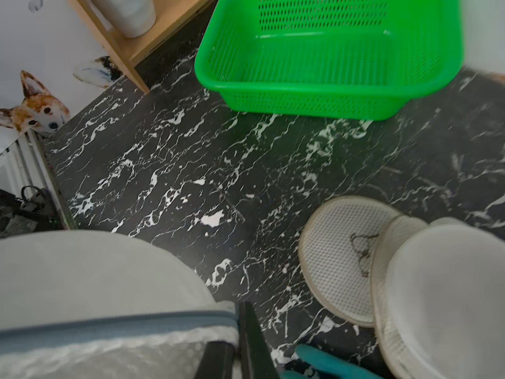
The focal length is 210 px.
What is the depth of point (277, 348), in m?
0.067
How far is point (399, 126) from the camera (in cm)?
35.4
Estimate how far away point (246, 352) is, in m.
0.062
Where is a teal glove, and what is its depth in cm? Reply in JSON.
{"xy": [323, 361], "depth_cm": 25.4}
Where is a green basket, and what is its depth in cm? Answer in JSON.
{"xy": [327, 58], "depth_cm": 43.1}
